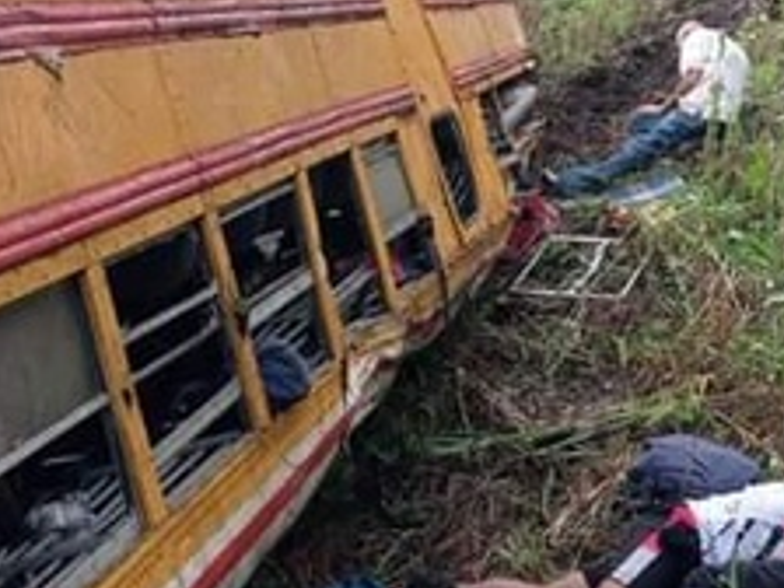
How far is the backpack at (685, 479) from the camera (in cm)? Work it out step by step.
Edges: (626, 504), (760, 460)
Physical span ~ 37.9 cm
Apparent span = sqrt((760 - 626)**2 + (504 - 460)**2) = 141 px
Focal length ~ 1500 px
Distance = focal length * physical span / apparent span = 1500 * 37.9 / 141 = 403.2 cm
